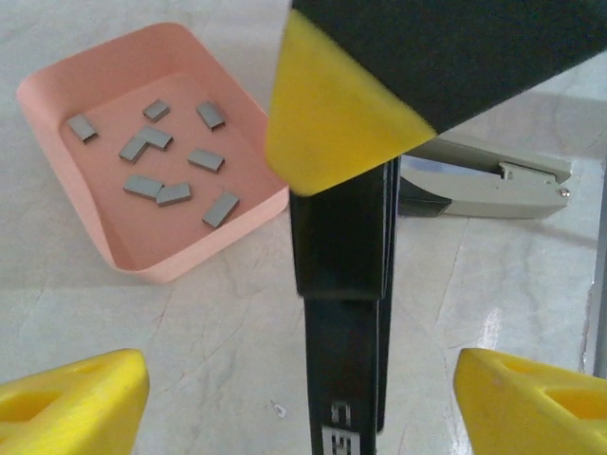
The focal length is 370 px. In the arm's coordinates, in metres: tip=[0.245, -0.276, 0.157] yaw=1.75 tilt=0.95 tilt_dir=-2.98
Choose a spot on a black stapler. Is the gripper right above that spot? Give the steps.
Black stapler: pixel (346, 322)
Spot straight below the gripper: (292, 402)
Error right in the picture ≈ 0.014 m
Error up in the picture ≈ 0.015 m
Picture right, in the arm's axes = (cos(yaw), sin(yaw)) = (cos(1.75), sin(1.75)) = (-0.178, 0.984)
Picture up, in the arm's axes = (-sin(yaw), cos(yaw)) = (-0.984, -0.178)
Move = error right × picture right + error up × picture up = 0.014 × (-0.178, 0.984) + 0.015 × (-0.984, -0.178) = (-0.017, 0.011) m
Target = tip + move = (0.245, -0.276) + (-0.017, 0.011) = (0.228, -0.265) m
Distance to move = √((-0.017)² + 0.011²) = 0.02025 m
Lined up (within 0.02 m)? 0.02025 ≥ 0.02, so no
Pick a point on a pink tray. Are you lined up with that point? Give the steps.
Pink tray: pixel (57, 104)
Spot straight below the gripper: (292, 402)
Error right in the picture ≈ -0.179 m
Error up in the picture ≈ 0.204 m
Picture right, in the arm's axes = (cos(yaw), sin(yaw)) = (cos(1.75), sin(1.75)) = (-0.178, 0.984)
Picture up, in the arm's axes = (-sin(yaw), cos(yaw)) = (-0.984, -0.178)
Move = error right × picture right + error up × picture up = -0.179 × (-0.178, 0.984) + 0.204 × (-0.984, -0.178) = (-0.169, -0.212) m
Target = tip + move = (0.245, -0.276) + (-0.169, -0.212) = (0.076, -0.488) m
Distance to move = √((-0.169)² + (-0.212)²) = 0.271 m
Lined up (within 0.02 m)? 0.271 ≥ 0.02, so no
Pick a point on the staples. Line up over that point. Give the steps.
Staples: pixel (142, 186)
Spot straight below the gripper: (292, 402)
Error right in the picture ≈ -0.108 m
Error up in the picture ≈ 0.140 m
Picture right, in the arm's axes = (cos(yaw), sin(yaw)) = (cos(1.75), sin(1.75)) = (-0.178, 0.984)
Picture up, in the arm's axes = (-sin(yaw), cos(yaw)) = (-0.984, -0.178)
Move = error right × picture right + error up × picture up = -0.108 × (-0.178, 0.984) + 0.140 × (-0.984, -0.178) = (-0.119, -0.131) m
Target = tip + move = (0.245, -0.276) + (-0.119, -0.131) = (0.126, -0.407) m
Distance to move = √((-0.119)² + (-0.131)²) = 0.177 m
Lined up already (within 0.02 m)? 0.177 ≥ 0.02, so no
